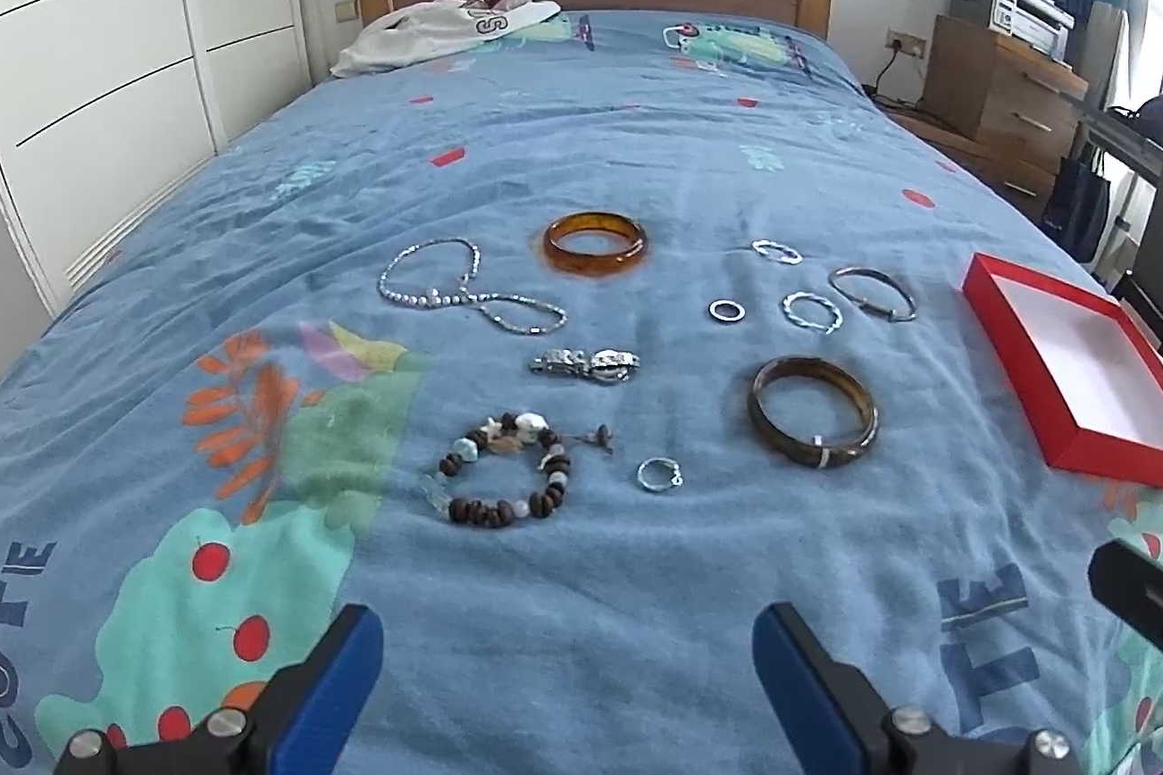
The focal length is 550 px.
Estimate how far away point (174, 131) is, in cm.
90.4
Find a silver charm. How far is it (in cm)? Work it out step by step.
Position in the image: (588, 366)
Endpoints: (531, 366), (639, 366)
Apparent span = 639 - 531 = 108 px
True span: about 6.0 cm
Depth = focal length * true span / apparent span = 550 * 6.0 / 108 = 30.6 cm
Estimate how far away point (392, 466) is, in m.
0.258
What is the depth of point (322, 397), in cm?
28.7
